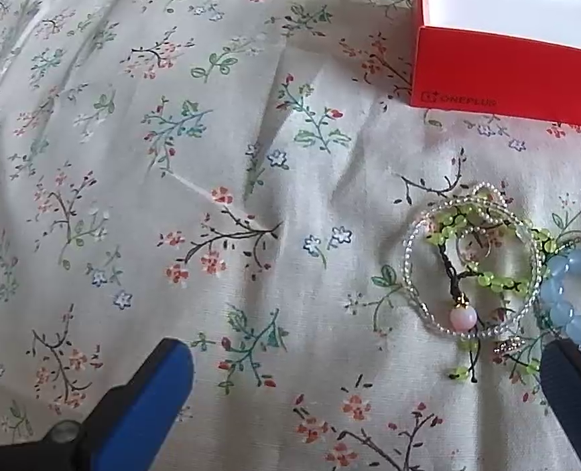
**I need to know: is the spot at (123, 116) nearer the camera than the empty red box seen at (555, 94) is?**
No.

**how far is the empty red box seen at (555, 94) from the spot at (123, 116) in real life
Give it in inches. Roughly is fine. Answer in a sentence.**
The estimated distance from the empty red box seen at (555, 94) to the spot at (123, 116) is 10 inches.

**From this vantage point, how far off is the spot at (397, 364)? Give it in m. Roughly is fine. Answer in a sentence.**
From where the picture was taken, the spot at (397, 364) is about 0.16 meters away.

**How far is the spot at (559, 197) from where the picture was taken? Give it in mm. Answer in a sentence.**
From the lens, the spot at (559, 197) is about 170 millimeters away.

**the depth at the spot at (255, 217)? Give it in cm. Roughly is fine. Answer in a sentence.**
In camera coordinates, the spot at (255, 217) has a depth of 19 centimeters.

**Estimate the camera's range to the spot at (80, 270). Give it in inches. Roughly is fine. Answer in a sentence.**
The distance between the lens and the spot at (80, 270) is 8 inches.

